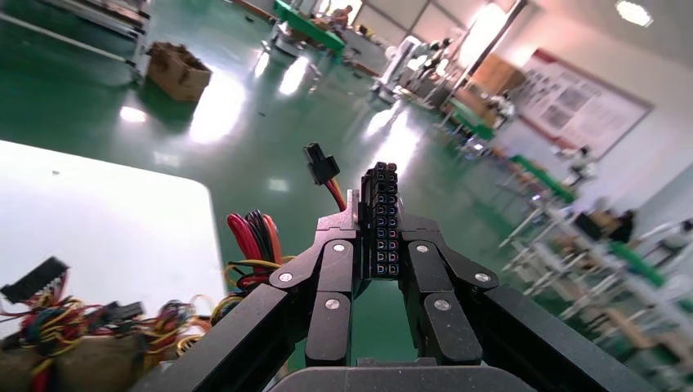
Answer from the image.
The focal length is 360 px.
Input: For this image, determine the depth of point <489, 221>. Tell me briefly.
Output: That's 4.73 m.
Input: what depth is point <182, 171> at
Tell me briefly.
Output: About 2.18 m.
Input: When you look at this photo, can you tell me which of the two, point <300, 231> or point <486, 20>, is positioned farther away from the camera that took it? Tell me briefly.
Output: Probably point <486, 20>.
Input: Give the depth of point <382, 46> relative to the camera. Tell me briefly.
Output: Its depth is about 7.01 m.
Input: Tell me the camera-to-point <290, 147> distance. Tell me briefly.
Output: Looks like 3.24 m.
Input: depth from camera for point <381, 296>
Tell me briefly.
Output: About 2.53 m.
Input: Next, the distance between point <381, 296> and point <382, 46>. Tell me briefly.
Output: 5.84 m or so.
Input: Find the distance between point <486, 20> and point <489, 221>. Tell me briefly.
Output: Looks like 4.21 m.
